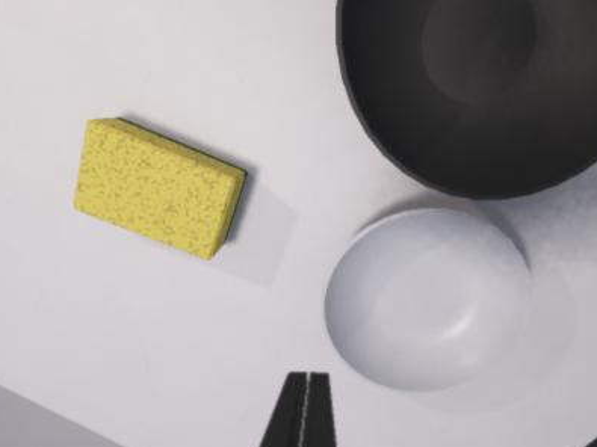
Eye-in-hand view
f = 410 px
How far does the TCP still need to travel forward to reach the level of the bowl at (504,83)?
Roughly 19.1 cm
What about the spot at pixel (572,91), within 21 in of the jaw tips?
Yes
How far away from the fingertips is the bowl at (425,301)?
Roughly 21.3 cm
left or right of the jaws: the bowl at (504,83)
Right
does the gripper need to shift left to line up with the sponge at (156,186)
Yes
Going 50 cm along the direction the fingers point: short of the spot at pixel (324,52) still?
No
